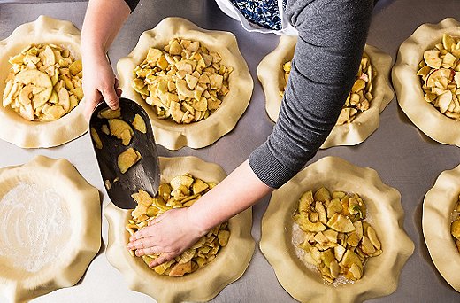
Need to know how long the ribbed sleeve cuff is before moving on.
(A) 0.08m
(B) 0.15m
Answer: (A) 0.08m
Can I get the width of the metal scoop?
(A) 0.05m
(B) 0.13m
(C) 0.03m
(D) 0.08m
Answer: (B) 0.13m
Need depth of the apple slice at (36, 81) from the camera.
(A) 1.78m
(B) 1.17m
(C) 2.71m
(D) 0.77m
Answer: (A) 1.78m
Camera distance of the ribbed sleeve cuff?
(A) 0.70m
(B) 1.40m
(C) 2.78m
Answer: (B) 1.40m
Please report the distance between the lens and the metal scoop.
(A) 1.61m
(B) 2.68m
(C) 0.97m
Answer: (A) 1.61m
